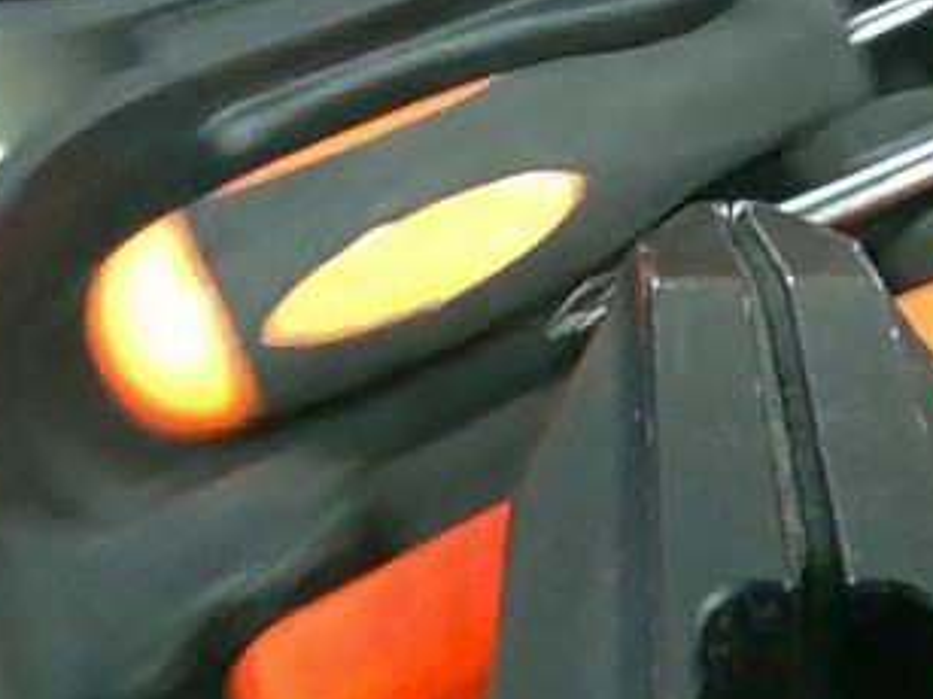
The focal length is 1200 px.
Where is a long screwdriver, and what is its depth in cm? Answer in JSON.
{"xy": [308, 278], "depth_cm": 11.6}
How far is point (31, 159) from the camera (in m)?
0.115
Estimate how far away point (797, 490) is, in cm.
6.3
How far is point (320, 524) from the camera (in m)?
0.102
